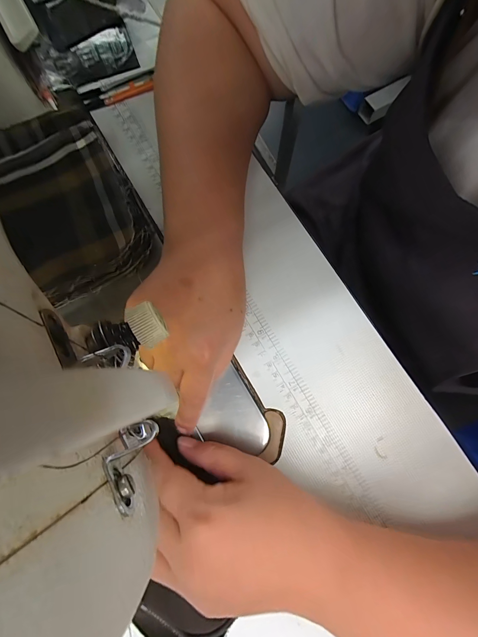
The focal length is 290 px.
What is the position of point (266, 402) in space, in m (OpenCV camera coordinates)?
(0.023, 0.071, 0.243)

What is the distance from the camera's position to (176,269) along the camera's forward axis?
0.20 meters

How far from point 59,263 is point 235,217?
0.13m

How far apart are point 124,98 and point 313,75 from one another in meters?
0.18

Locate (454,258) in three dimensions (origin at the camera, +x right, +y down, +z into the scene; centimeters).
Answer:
(16.7, -4.6, 22.4)

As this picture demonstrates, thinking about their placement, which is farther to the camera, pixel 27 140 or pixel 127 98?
pixel 127 98

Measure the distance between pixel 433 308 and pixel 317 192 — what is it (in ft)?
0.88

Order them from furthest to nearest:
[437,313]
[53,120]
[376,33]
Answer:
[437,313], [53,120], [376,33]

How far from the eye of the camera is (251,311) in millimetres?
256

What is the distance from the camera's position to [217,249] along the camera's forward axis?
20.8 cm

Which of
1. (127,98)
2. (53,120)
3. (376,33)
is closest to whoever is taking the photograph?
(376,33)

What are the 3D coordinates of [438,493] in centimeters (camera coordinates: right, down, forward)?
(15.7, 13.8, 22.8)

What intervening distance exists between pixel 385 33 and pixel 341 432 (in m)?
0.28

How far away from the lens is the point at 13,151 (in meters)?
0.22

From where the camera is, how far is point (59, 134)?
8.62 inches

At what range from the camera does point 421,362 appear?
27.4cm

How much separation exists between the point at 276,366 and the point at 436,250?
161mm

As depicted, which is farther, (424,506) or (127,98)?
(127,98)

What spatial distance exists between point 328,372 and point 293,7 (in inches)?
10.42

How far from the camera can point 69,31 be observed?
251mm

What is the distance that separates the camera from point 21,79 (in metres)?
0.23

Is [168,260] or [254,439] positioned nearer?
[168,260]

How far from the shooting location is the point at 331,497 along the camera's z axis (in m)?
0.23
